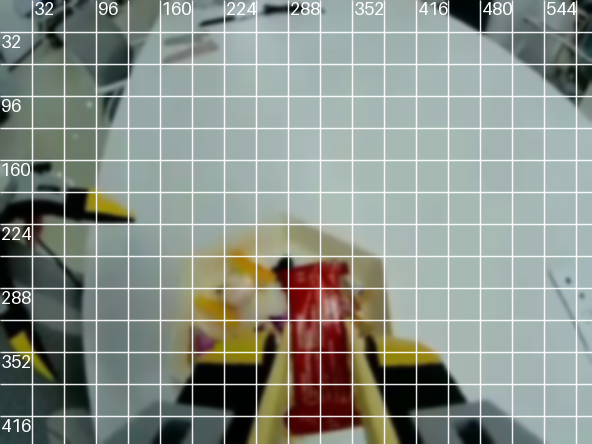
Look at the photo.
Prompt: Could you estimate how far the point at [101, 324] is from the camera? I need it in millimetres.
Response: approximately 275 millimeters

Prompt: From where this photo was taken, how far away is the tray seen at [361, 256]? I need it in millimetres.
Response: approximately 288 millimeters

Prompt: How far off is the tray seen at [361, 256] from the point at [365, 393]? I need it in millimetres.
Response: approximately 221 millimeters

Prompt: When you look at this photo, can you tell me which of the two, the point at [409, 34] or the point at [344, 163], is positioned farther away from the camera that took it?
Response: the point at [409, 34]

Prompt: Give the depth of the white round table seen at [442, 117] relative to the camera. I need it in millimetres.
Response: approximately 468 millimeters

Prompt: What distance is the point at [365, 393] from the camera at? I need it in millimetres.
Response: approximately 72 millimeters

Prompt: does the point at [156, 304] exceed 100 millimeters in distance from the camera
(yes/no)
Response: yes

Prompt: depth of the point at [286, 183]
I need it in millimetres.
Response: approximately 382 millimeters

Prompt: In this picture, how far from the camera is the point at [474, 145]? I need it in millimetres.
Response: approximately 425 millimeters

